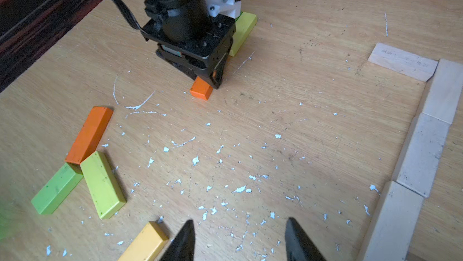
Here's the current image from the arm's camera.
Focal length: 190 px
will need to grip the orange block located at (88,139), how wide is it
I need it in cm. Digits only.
3.4
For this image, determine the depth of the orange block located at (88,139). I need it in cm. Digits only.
28.6
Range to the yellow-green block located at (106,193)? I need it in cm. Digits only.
24.3
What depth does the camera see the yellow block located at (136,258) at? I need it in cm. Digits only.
20.6
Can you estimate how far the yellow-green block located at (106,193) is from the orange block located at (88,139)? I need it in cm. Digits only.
9.5
